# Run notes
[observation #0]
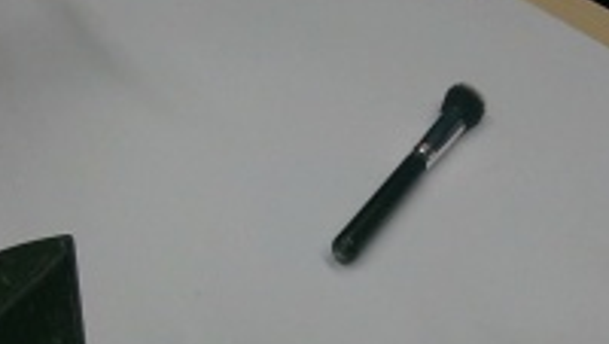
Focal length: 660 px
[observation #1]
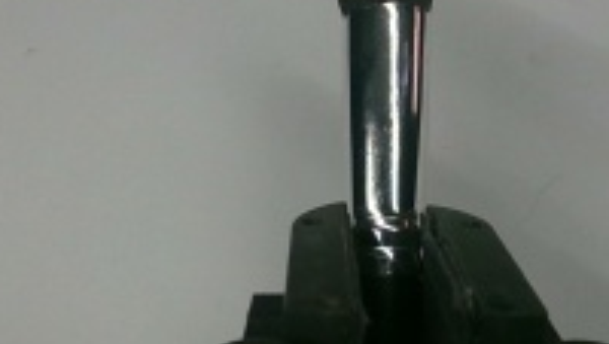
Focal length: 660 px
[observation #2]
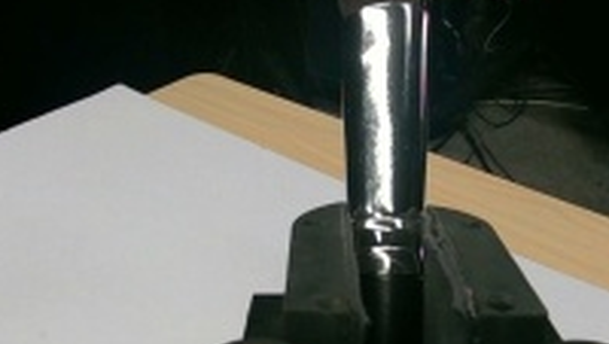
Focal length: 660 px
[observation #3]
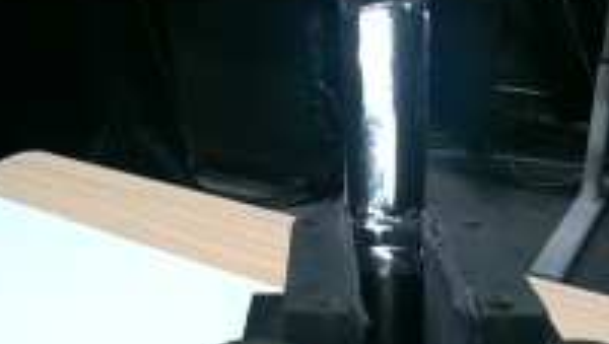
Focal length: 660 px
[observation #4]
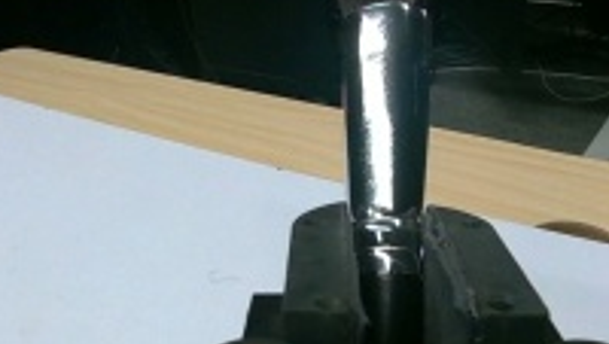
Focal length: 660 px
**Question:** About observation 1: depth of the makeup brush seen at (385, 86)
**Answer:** 9 cm

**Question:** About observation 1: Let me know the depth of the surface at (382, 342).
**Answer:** 8 cm

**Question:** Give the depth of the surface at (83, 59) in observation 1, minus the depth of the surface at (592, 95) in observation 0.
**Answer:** -20 cm

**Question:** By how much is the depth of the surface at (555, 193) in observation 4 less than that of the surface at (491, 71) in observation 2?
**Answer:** 169 cm

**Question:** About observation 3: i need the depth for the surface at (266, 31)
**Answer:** 162 cm

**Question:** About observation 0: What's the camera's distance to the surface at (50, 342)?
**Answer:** 7 cm

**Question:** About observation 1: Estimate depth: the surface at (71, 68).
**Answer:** 20 cm

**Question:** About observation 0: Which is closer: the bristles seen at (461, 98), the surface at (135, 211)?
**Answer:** The surface at (135, 211)

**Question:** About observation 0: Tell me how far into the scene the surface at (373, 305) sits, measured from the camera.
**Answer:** 25 cm

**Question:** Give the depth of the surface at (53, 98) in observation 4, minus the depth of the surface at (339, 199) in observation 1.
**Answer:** 36 cm

